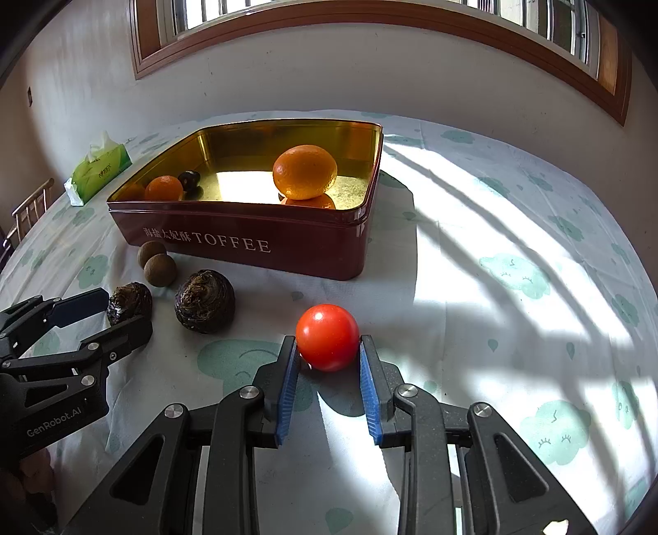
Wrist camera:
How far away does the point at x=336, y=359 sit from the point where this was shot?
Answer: 4.2 inches
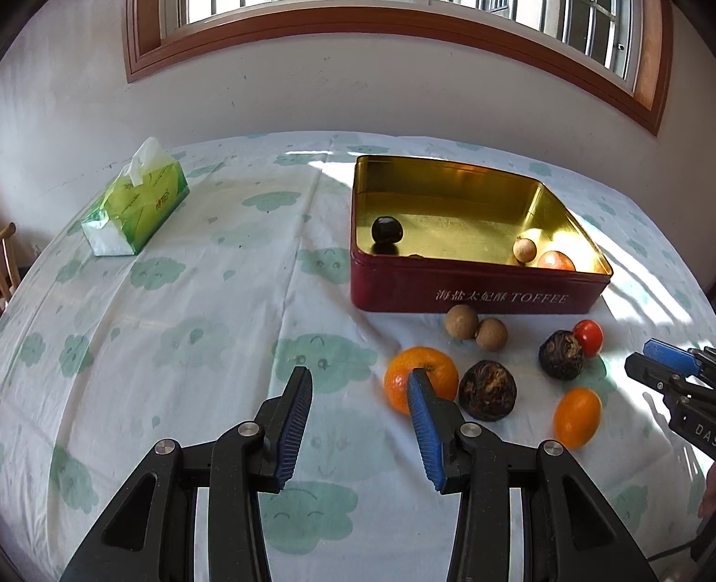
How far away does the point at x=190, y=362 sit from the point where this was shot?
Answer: 6.8 inches
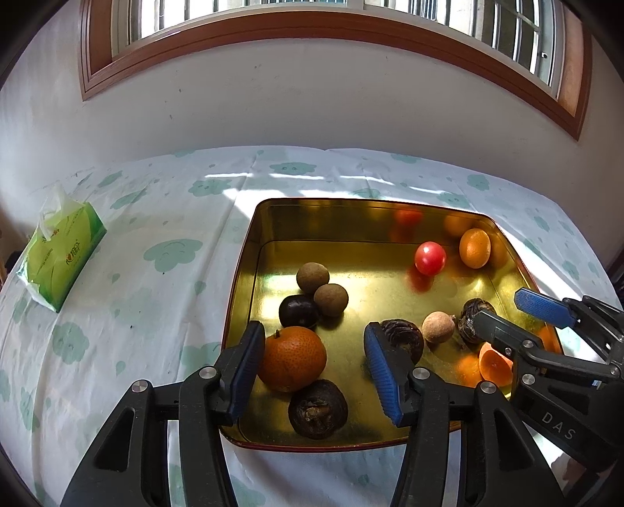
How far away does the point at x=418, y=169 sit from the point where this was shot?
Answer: 14.1 inches
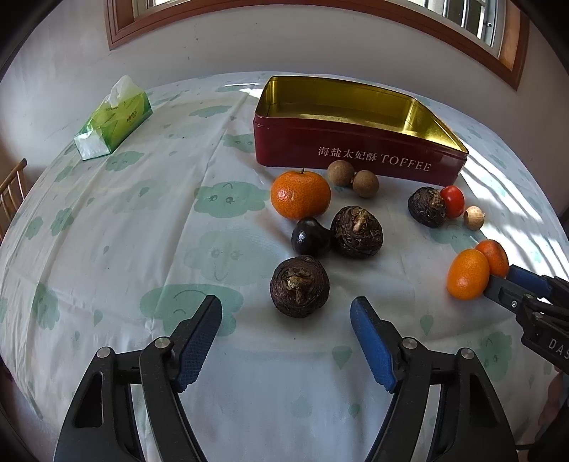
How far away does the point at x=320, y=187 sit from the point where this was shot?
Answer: 5.6 inches
